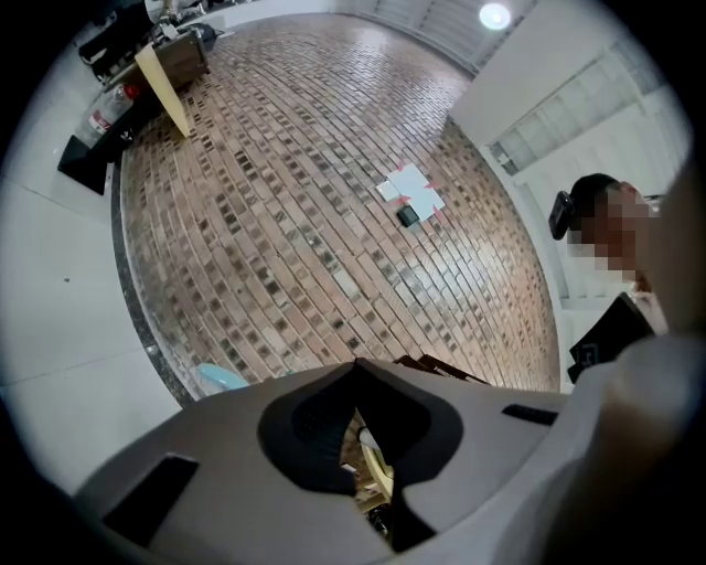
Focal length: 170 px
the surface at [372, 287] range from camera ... 0.658 meters
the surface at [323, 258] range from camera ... 0.630 meters
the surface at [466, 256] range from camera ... 0.771 meters
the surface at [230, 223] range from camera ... 0.566 meters
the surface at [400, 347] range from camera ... 0.662 meters
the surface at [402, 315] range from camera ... 0.674 meters
